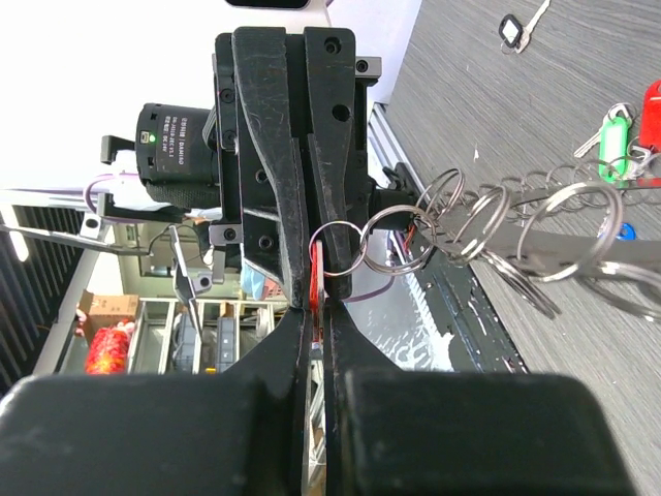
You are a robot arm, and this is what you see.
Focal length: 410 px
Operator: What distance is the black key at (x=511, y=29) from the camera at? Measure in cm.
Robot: About 43.6 cm.
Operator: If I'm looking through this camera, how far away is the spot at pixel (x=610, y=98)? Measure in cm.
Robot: About 32.1 cm.
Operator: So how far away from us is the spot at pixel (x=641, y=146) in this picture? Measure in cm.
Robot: About 29.2 cm.
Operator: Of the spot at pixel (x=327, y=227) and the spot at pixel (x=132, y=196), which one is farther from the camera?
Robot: The spot at pixel (x=132, y=196).
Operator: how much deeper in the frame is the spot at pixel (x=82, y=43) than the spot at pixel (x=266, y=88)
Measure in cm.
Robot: About 48.7 cm.
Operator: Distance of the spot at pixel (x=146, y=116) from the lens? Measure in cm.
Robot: About 24.6 cm.
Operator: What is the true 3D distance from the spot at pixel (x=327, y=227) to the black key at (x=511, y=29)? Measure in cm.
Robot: About 43.6 cm.
